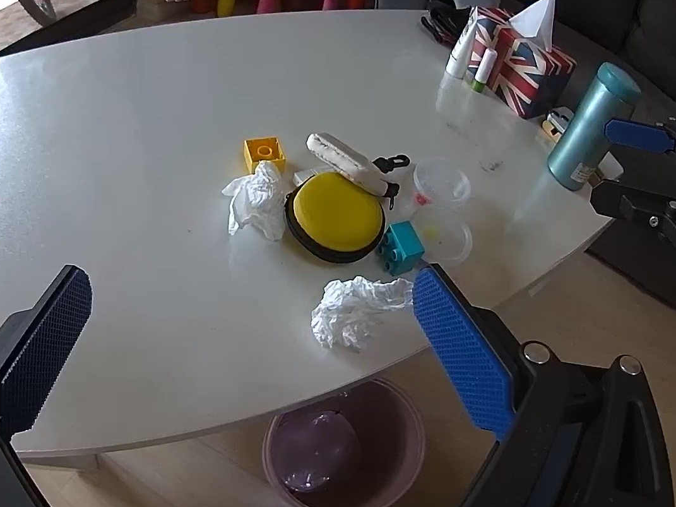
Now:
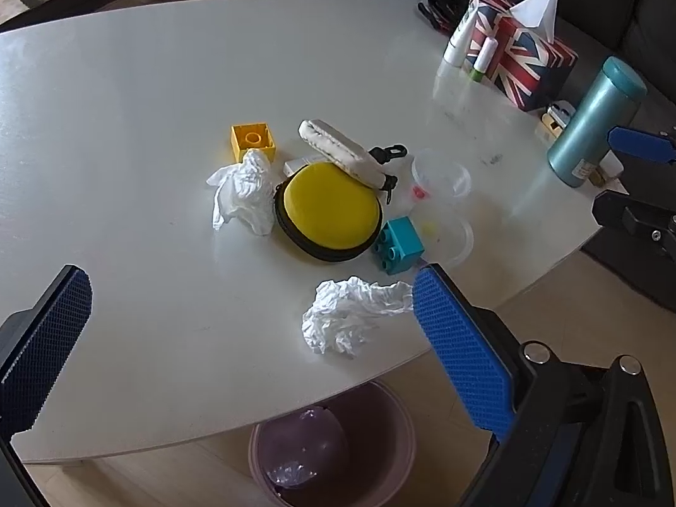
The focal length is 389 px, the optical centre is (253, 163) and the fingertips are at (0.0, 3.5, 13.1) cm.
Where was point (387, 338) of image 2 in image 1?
[390, 333]
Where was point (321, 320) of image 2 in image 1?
[329, 315]
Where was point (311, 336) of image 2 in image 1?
[319, 331]
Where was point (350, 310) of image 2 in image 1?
[355, 306]
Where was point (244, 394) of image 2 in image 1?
[251, 389]
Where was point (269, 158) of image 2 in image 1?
[279, 169]
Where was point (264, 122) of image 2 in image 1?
[275, 136]
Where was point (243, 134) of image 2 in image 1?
[255, 147]
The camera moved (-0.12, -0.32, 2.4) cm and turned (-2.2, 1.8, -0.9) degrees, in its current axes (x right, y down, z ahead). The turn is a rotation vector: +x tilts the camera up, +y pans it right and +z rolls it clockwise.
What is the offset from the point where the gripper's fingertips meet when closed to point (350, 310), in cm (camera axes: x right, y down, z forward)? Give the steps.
Match in image 1: (355, 306)
Lens distortion: small
With the camera's turn undone = (355, 306) rotated by (2.2, -1.8, 0.9) degrees = (339, 290)
Disparity in y = 290 - 310 = -20 px
Pixels from centre = 290 - 163 = 127 px
Depth = (focal length * move down - pixels from centre * move ahead) / disparity = (389 * (-0.32) - 127 * 2.4) / (-20) = (-124.48 - 304.8) / (-20) = -429.28 / (-20) = 21.5 cm
Right of the camera ~ 5.8 cm
Down from the camera ~ 8.7 cm
From the fingertips = (right, down, depth) - fingertips = (5.8, 8.7, 21.5) - (0.0, 3.5, 13.1) = (5.8, 5.2, 8.4) cm
If I closed now, would that point be between the fingertips? no
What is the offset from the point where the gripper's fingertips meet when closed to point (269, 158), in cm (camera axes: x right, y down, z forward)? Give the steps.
Match in image 1: (279, 169)
Lens distortion: small
With the camera's turn undone = (279, 169) rotated by (2.2, -1.8, 0.9) degrees = (267, 154)
Disparity in y = 154 - 158 = -4 px, too small to triangulate
Depth by eye ~ 32.9 cm
Right of the camera = (x - centre x) * depth / focal length = (269 - 253) * 32.9 / 389 = 1.4 cm
Down from the camera = (y - centre y) * depth / focal length = (158 - 163) * 32.9 / 389 = -0.4 cm
From the fingertips = (right, down, depth) - fingertips = (1.4, -0.4, 32.9) - (0.0, 3.5, 13.1) = (1.4, -3.9, 19.8) cm
If I closed now, would that point be between the fingertips? no
